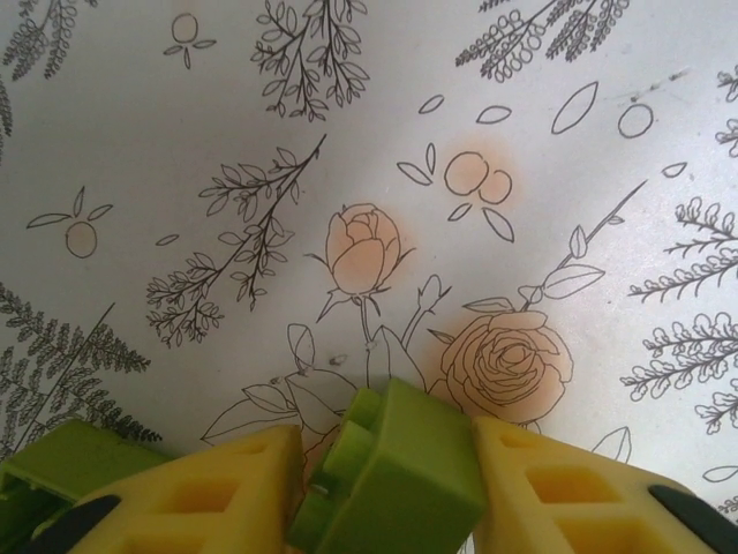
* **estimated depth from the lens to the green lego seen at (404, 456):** 2.7 inches
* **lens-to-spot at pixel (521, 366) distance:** 3.7 inches
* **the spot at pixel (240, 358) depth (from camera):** 4.0 inches
